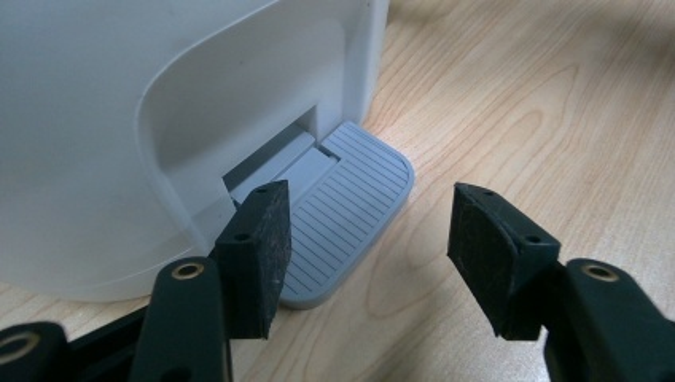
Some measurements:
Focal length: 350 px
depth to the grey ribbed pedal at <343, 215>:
118 mm
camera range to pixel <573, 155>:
146 mm
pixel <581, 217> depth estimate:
128 mm
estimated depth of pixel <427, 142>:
151 mm
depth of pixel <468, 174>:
141 mm
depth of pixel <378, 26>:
112 mm
